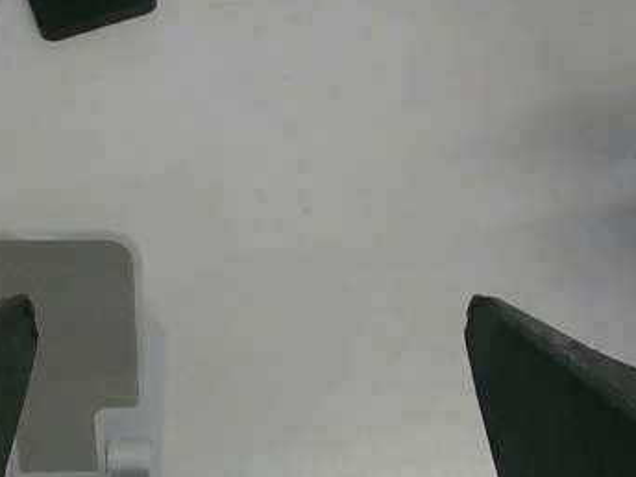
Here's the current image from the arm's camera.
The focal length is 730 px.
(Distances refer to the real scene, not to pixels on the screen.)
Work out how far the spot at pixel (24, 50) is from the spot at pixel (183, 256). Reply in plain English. The spot at pixel (24, 50) and the spot at pixel (183, 256) are 15.7 cm apart.
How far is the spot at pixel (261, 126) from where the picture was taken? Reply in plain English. The distance between the lens and the spot at pixel (261, 126) is 39.1 cm.
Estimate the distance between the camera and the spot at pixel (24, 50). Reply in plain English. The spot at pixel (24, 50) has a depth from the camera of 39.5 cm.
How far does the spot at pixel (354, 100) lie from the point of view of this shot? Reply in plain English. The picture puts the spot at pixel (354, 100) at a depth of 40.4 cm.
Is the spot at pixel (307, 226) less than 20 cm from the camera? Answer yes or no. No.
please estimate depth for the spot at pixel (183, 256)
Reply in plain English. The distance from the camera to the spot at pixel (183, 256) is 35.4 cm.
